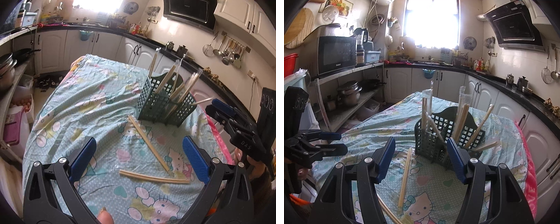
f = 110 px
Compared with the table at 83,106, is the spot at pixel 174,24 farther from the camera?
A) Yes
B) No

A) Yes

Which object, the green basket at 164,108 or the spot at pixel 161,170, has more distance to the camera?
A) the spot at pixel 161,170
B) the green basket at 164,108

B) the green basket at 164,108

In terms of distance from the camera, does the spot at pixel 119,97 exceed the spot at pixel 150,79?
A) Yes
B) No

A) Yes

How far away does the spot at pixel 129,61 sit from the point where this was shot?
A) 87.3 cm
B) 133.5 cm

B) 133.5 cm

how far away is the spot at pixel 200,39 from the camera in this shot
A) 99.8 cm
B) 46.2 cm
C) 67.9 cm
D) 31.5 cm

A) 99.8 cm

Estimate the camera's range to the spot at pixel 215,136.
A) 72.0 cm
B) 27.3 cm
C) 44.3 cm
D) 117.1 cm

C) 44.3 cm

